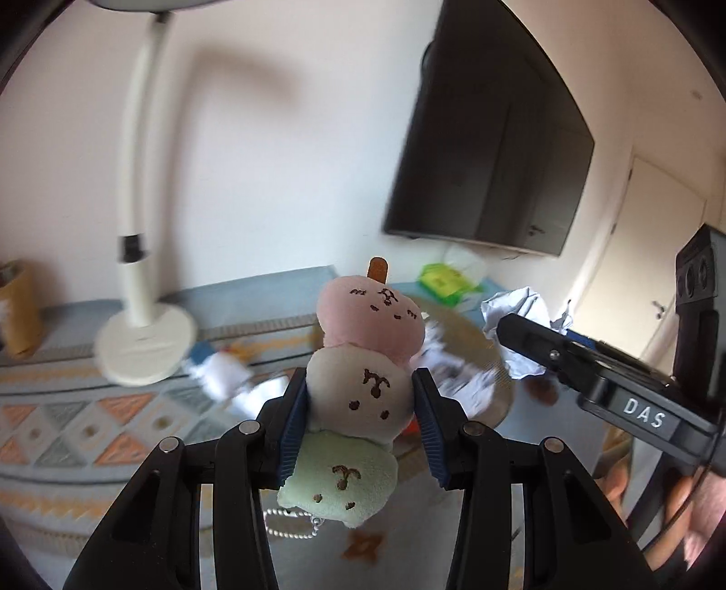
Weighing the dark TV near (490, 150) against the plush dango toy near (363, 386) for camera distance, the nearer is the plush dango toy.
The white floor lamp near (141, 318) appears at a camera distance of 0.305 meters.
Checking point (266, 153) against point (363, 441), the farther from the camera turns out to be point (266, 153).
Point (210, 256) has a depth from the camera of 0.401 meters.
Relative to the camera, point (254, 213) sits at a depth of 0.404 meters.
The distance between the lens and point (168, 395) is 0.262 meters.
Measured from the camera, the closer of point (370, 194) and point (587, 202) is point (370, 194).
